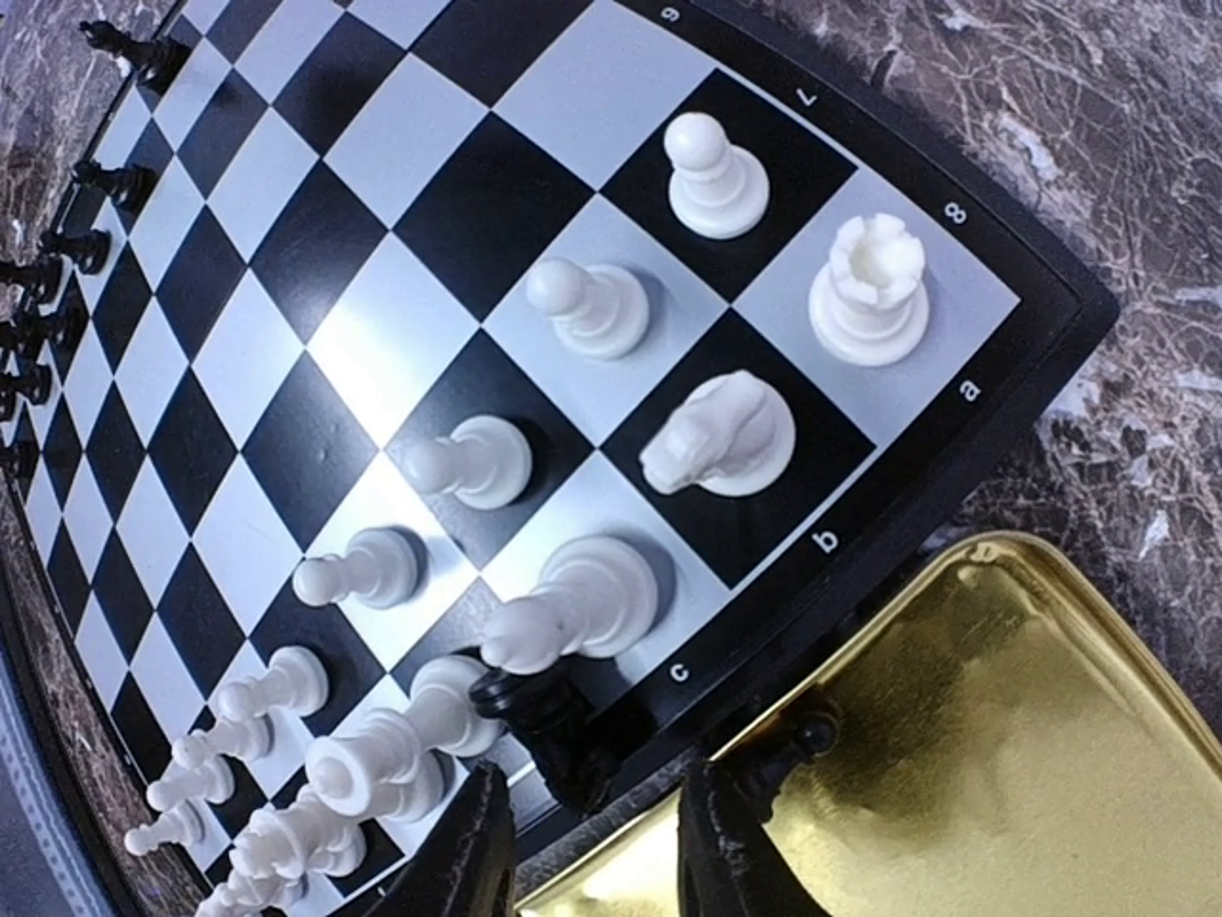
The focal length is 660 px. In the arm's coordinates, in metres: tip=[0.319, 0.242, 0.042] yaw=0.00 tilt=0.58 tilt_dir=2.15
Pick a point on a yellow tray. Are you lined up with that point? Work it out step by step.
Yellow tray: at (1024, 768)
Where the gripper would land: (611, 773)
Gap right in the picture ≈ 0.073 m
Gap up in the picture ≈ -0.006 m
Picture right, in the arm's axes = (cos(yaw), sin(yaw)) = (cos(0.00), sin(0.00)) = (1.000, 0.000)
Picture up, in the arm's axes = (-sin(yaw), cos(yaw)) = (0.000, 1.000)
Move = gap right × picture right + gap up × picture up = 0.073 × (1.000, 0.000) + (-0.006) × (0.000, 1.000) = (0.073, -0.006) m
New position = tip + move = (0.319, 0.242) + (0.073, -0.006) = (0.392, 0.236) m
Length of the move = √(0.073² + (-0.006)²) = 0.073 m
Lined up (within 0.02 m)? 0.073 ≥ 0.02, so no
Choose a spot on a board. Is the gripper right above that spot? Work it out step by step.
Board: at (308, 304)
Where the gripper would land: (611, 773)
Gap right in the picture ≈ -0.070 m
Gap up in the picture ≈ 0.087 m
Picture right, in the arm's axes = (cos(yaw), sin(yaw)) = (cos(0.00), sin(0.00)) = (1.000, 0.000)
Picture up, in the arm's axes = (-sin(yaw), cos(yaw)) = (0.000, 1.000)
Move = gap right × picture right + gap up × picture up = -0.070 × (1.000, 0.000) + 0.087 × (0.000, 1.000) = (-0.070, 0.087) m
New position = tip + move = (0.319, 0.242) + (-0.070, 0.087) = (0.249, 0.329) m
Length of the move = √((-0.070)² + 0.087²) = 0.112 m
Lined up (within 0.02 m)? 0.112 ≥ 0.02, so no
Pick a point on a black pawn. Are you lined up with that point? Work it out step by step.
Black pawn: at (86, 249)
Where the gripper would land: (611, 773)
Gap right in the picture ≈ -0.178 m
Gap up in the picture ≈ 0.124 m
Picture right, in the arm's axes = (cos(yaw), sin(yaw)) = (cos(0.00), sin(0.00)) = (1.000, 0.000)
Picture up, in the arm's axes = (-sin(yaw), cos(yaw)) = (0.000, 1.000)
Move = gap right × picture right + gap up × picture up = -0.178 × (1.000, 0.000) + 0.124 × (0.000, 1.000) = (-0.178, 0.124) m
New position = tip + move = (0.319, 0.242) + (-0.178, 0.124) = (0.141, 0.366) m
Length of the move = √((-0.178)² + 0.124²) = 0.217 m
Lined up (within 0.02 m)? 0.217 ≥ 0.02, so no
